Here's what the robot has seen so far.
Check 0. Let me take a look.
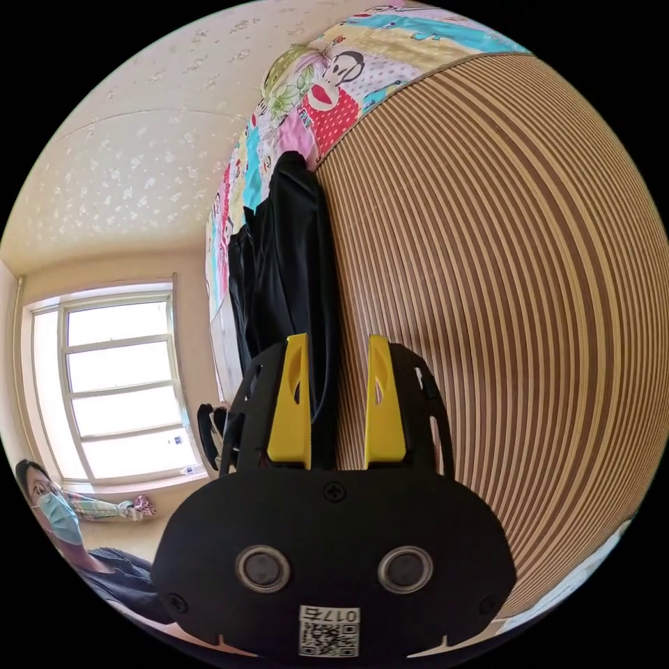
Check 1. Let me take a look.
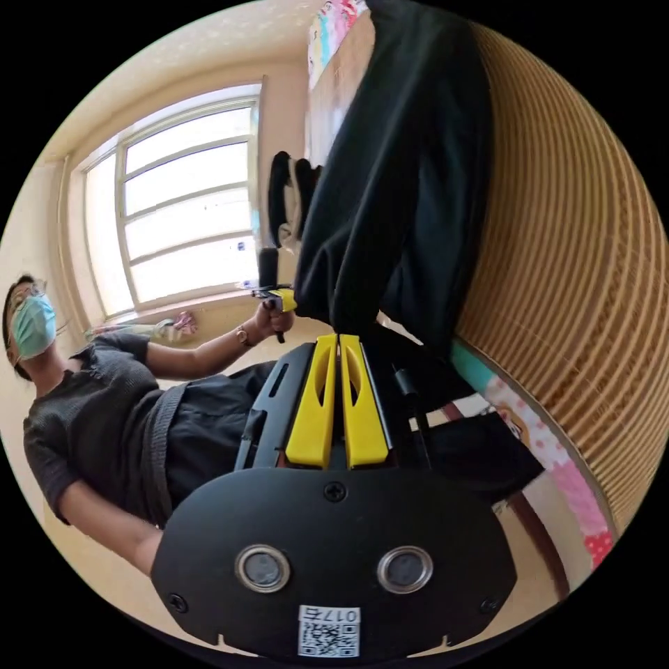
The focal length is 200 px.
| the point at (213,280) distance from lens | 58.1 inches |
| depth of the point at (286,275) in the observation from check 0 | 10.2 inches |
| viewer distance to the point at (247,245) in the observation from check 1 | 55.0 inches |
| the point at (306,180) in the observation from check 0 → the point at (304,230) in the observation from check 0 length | 3.3 inches |
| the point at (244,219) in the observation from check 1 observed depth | 50.6 inches |
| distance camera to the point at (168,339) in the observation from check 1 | 50.2 inches |
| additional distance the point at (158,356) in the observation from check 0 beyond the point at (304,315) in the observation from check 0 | 40.8 inches |
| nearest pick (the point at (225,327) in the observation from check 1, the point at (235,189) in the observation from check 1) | the point at (235,189) in the observation from check 1 |
